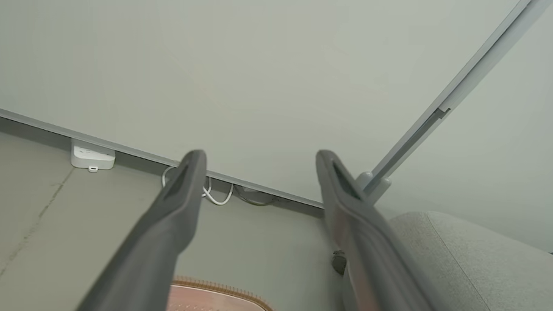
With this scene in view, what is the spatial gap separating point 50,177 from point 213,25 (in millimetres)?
485

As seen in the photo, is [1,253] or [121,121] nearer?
[1,253]

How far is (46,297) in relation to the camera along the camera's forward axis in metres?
0.47

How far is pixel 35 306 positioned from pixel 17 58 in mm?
453

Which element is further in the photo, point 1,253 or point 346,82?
point 346,82

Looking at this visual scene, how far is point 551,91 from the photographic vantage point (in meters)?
0.78

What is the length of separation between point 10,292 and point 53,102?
1.209 ft

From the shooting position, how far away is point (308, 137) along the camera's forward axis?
769mm

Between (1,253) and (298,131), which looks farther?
(298,131)

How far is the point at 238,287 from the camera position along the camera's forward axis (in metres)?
0.67

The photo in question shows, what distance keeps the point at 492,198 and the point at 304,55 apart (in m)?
0.89

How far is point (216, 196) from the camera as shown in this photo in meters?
0.84

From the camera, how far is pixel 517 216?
3.737ft

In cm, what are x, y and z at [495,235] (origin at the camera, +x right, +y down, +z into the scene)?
(48.9, 17.8, 66.9)

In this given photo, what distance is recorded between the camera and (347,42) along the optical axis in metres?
0.62

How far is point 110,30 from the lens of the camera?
1.760 ft

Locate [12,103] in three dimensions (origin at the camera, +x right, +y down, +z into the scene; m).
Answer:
(-0.559, -0.109, 0.592)

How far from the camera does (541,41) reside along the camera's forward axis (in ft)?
2.25

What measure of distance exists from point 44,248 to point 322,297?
615 mm

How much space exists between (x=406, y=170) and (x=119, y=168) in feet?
2.65

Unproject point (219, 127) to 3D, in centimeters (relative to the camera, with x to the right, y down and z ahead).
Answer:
(-13.9, -6.8, 70.8)
